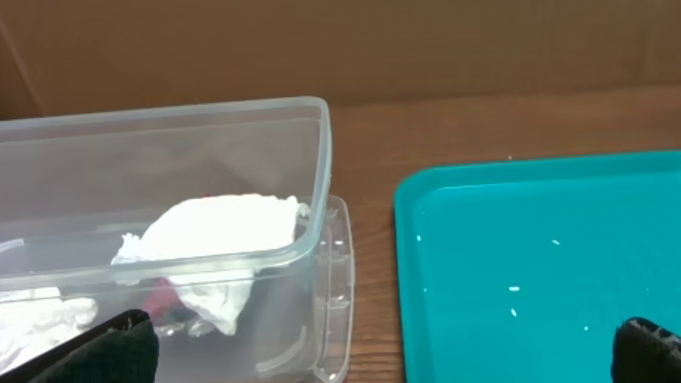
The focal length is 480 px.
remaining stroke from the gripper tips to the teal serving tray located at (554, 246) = 222 millimeters
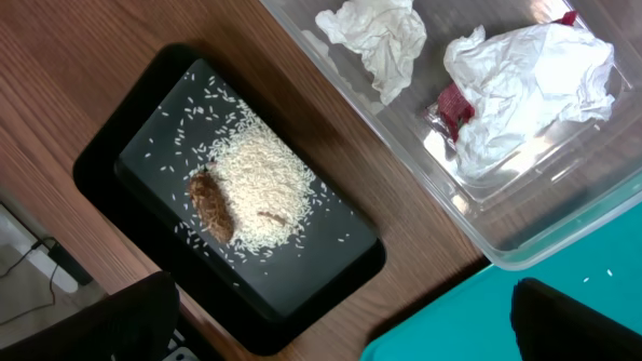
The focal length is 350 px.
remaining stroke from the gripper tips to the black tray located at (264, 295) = 210 millimeters
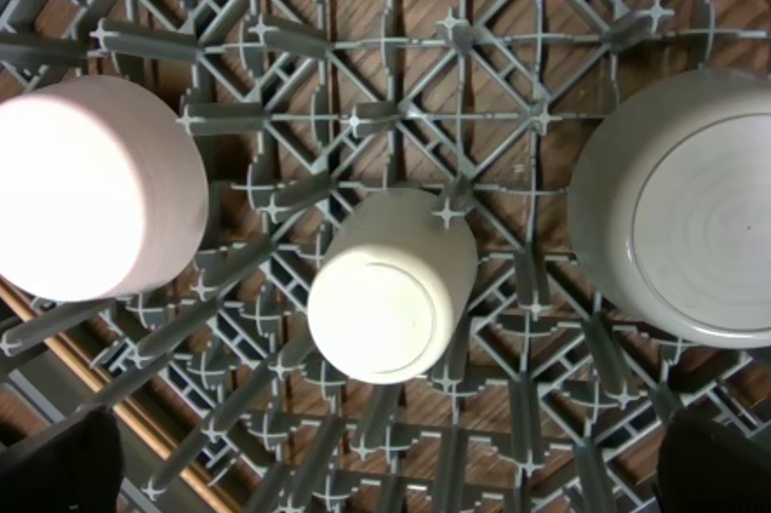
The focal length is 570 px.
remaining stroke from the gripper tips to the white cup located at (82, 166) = 169 millimeters
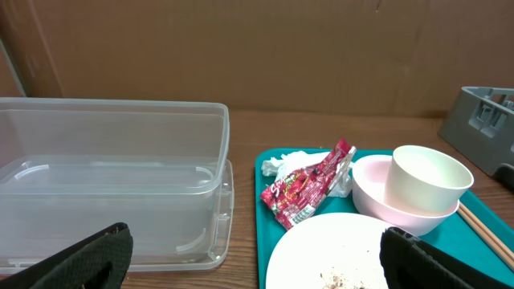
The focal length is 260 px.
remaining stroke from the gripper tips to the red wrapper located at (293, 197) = 186 millimeters
